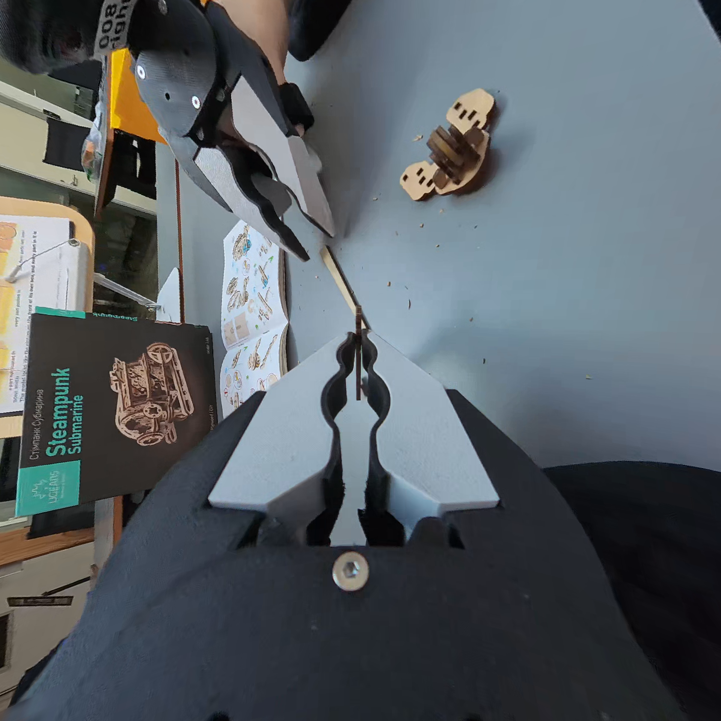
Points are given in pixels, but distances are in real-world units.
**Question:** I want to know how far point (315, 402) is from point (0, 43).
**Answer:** 20.6 centimetres

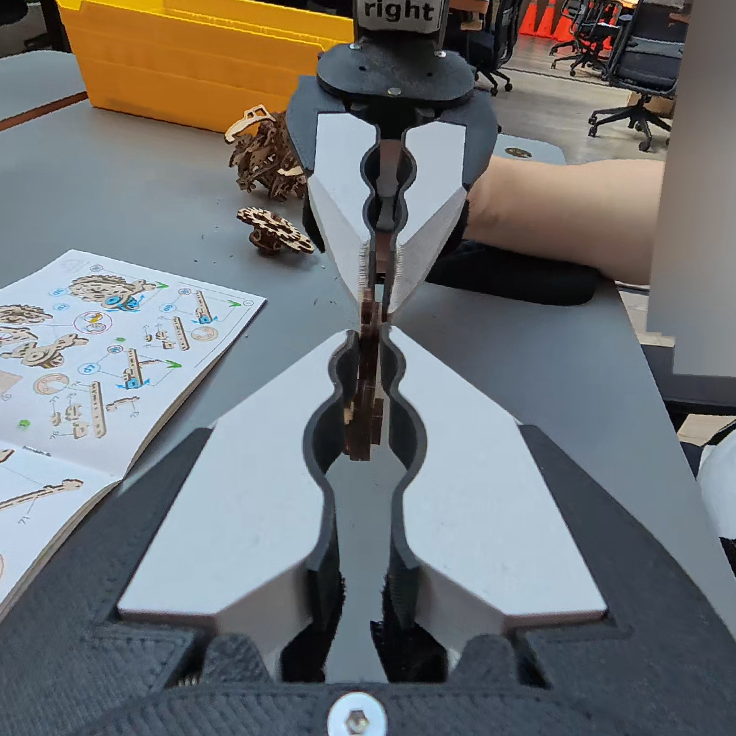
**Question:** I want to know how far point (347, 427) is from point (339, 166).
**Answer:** 10.7 centimetres

